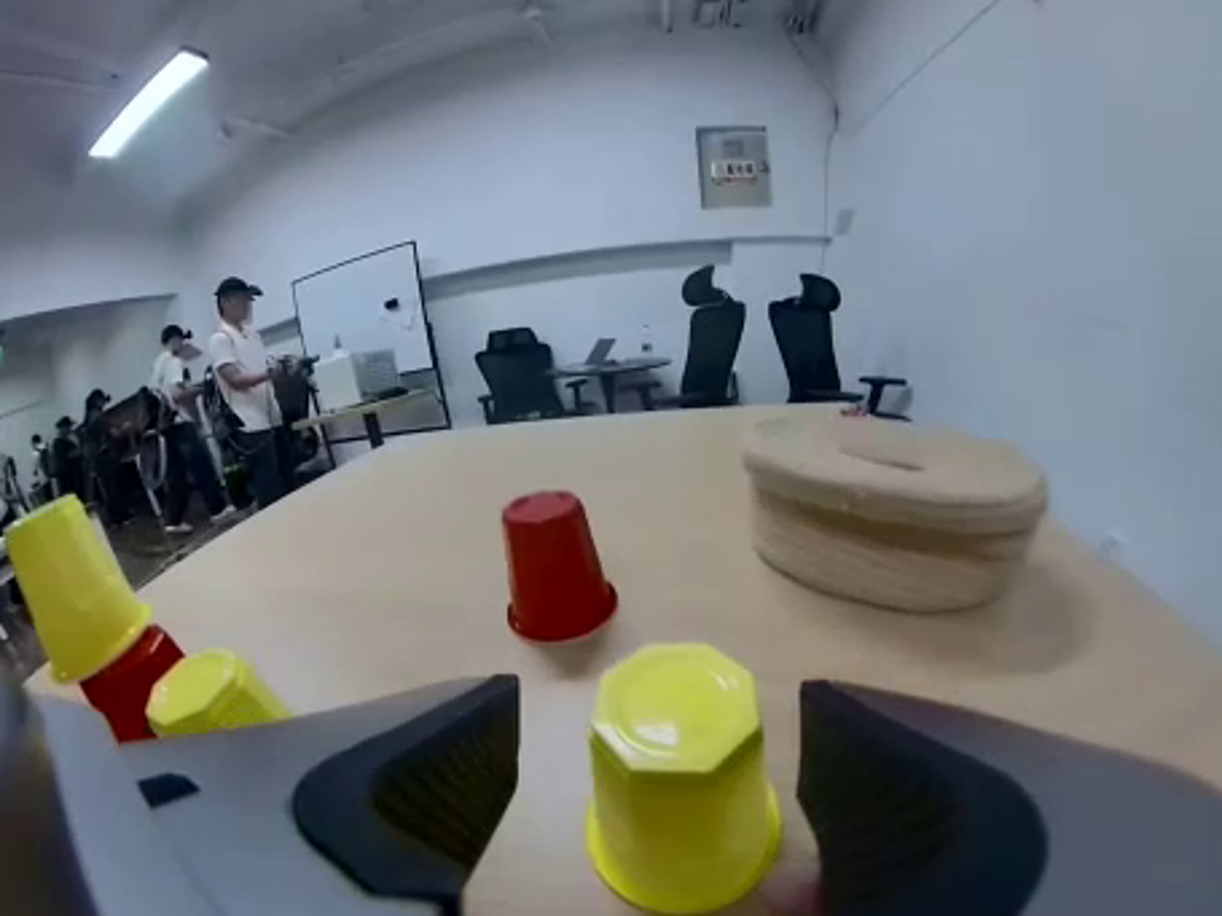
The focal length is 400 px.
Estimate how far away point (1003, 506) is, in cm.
17.3
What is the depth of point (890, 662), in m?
0.190
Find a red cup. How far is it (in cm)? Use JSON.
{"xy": [562, 594], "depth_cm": 22.6}
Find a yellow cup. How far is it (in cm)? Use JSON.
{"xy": [680, 828], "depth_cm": 7.2}
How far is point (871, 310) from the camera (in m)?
2.060
